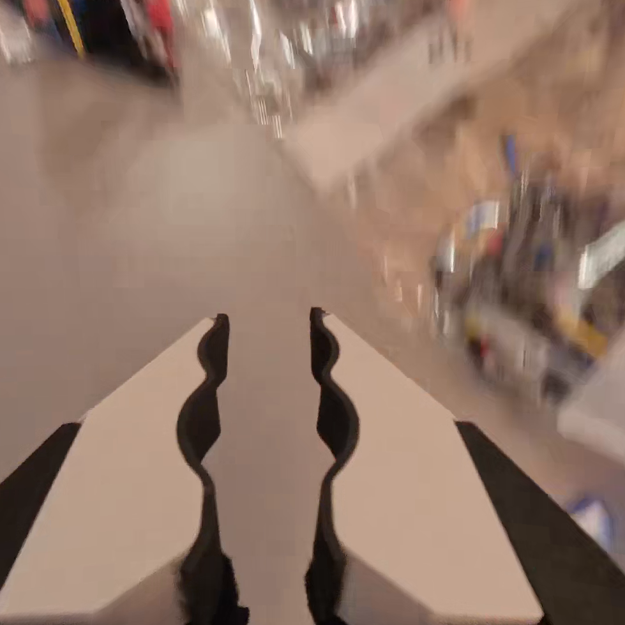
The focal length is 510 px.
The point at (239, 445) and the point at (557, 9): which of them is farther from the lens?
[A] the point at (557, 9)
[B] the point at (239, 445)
A
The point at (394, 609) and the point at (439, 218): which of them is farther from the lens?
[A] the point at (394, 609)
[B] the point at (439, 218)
B
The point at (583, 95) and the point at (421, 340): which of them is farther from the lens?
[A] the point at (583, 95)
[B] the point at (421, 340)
A
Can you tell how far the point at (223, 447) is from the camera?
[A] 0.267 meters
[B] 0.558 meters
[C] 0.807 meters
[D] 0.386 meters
A
